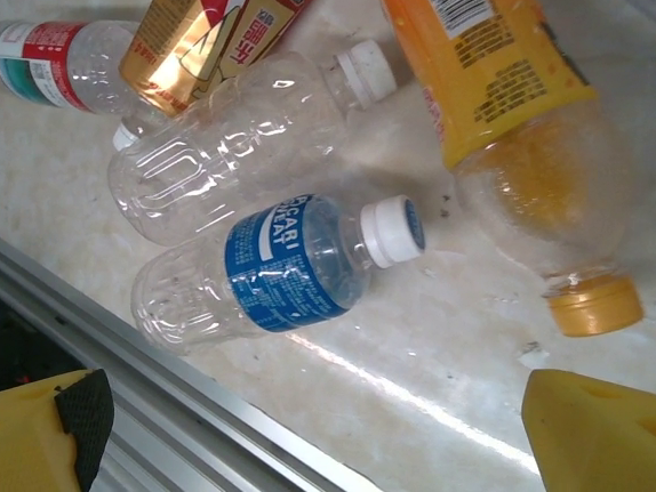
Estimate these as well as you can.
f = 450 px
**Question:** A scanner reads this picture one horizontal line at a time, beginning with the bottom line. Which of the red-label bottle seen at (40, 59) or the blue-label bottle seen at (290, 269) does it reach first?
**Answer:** The blue-label bottle.

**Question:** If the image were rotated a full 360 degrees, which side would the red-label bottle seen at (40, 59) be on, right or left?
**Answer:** Left.

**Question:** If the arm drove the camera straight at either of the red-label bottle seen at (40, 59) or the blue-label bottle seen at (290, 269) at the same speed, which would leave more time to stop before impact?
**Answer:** The red-label bottle.

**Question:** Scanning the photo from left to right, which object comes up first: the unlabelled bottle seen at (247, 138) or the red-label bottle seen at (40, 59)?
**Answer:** The red-label bottle.

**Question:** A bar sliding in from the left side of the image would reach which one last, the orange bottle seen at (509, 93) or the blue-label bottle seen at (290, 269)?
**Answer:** The orange bottle.

